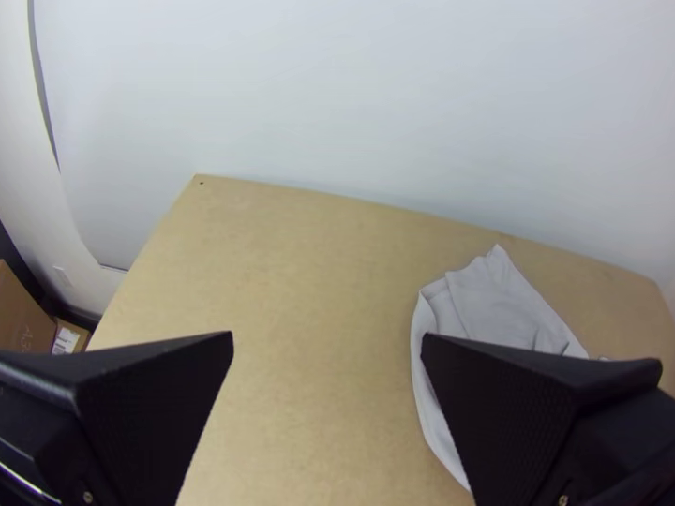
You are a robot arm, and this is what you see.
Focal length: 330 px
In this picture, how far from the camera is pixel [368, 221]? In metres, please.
Approx. 0.522 m
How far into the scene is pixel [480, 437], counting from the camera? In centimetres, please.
Approx. 6.8 cm
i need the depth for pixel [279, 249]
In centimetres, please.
Approx. 45.0 cm
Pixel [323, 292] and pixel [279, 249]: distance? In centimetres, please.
Approx. 9.3 cm
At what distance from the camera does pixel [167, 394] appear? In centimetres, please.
Approx. 6.2 cm
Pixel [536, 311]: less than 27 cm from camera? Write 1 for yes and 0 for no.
0
